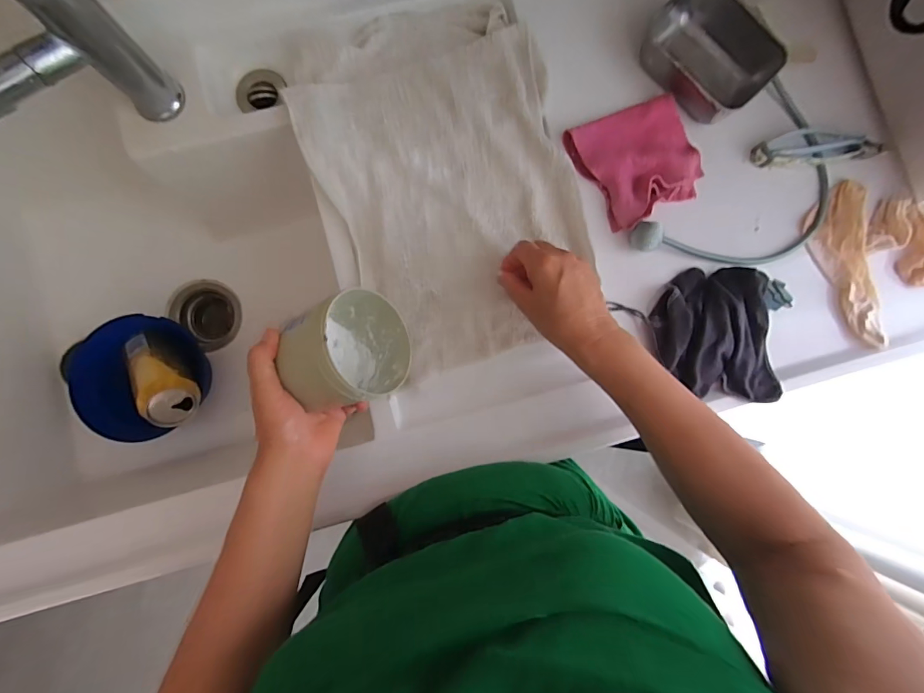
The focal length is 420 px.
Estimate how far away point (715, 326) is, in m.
0.432
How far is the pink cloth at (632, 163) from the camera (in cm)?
46.1
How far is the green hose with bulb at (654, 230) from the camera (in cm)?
45.7
